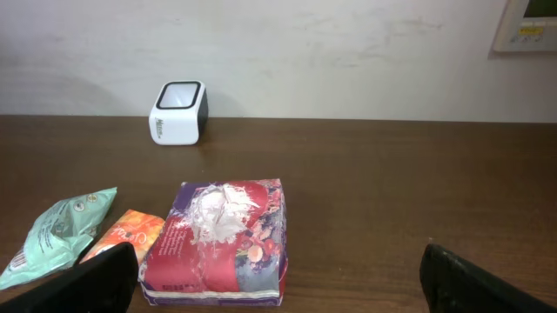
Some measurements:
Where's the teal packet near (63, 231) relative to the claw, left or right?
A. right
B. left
B
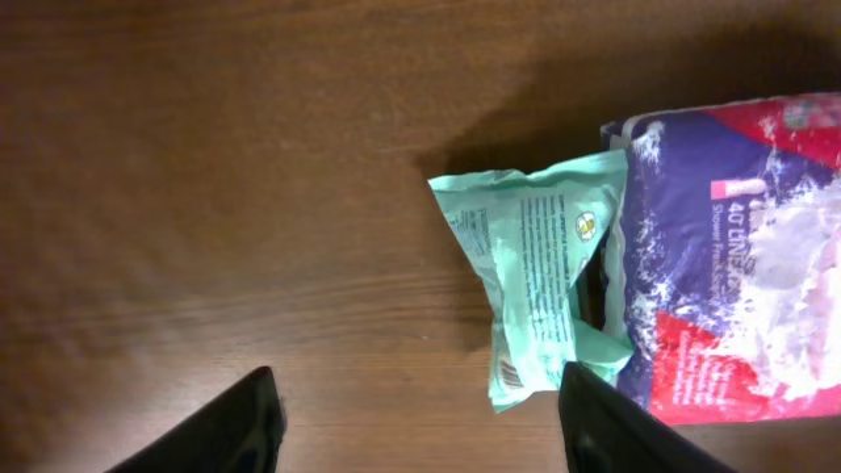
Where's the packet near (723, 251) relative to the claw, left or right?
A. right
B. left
A
